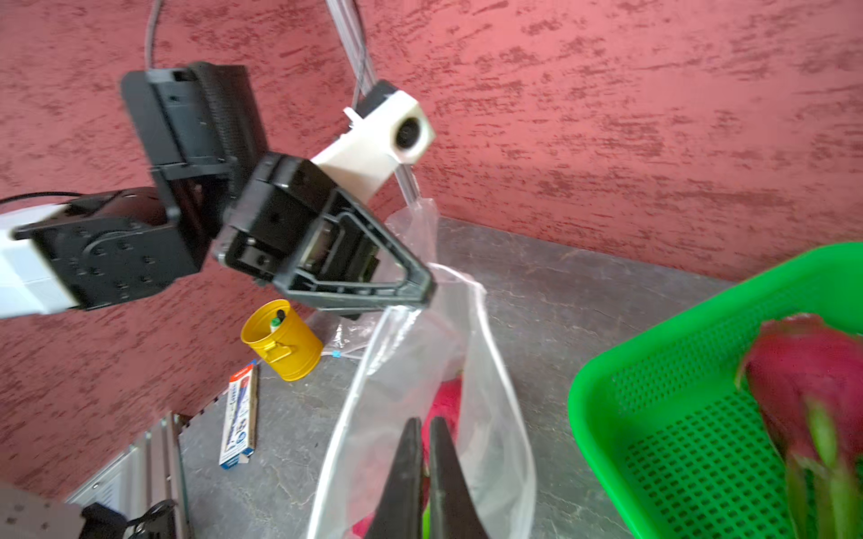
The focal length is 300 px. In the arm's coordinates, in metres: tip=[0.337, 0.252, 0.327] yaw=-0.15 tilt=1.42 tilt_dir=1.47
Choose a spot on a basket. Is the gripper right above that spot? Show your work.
Basket: at (669, 433)
Where the gripper would land: below the picture
Error right in the picture ≈ 0.170 m
Error up in the picture ≈ 0.121 m
Picture right, in the arm's axes = (cos(yaw), sin(yaw)) = (cos(-0.15), sin(-0.15)) = (0.989, -0.149)
Picture up, in the arm's axes = (-sin(yaw), cos(yaw)) = (0.149, 0.989)
Move = error right * picture right + error up * picture up = 0.170 * (0.989, -0.149) + 0.121 * (0.149, 0.989) = (0.186, 0.094) m
New position = tip + move = (0.337, 0.252) + (0.186, 0.094) = (0.523, 0.346) m
Distance to move = sqrt(0.186^2 + 0.094^2) = 0.208 m
Lined up (within 0.02 m)? 0.208 >= 0.02, so no
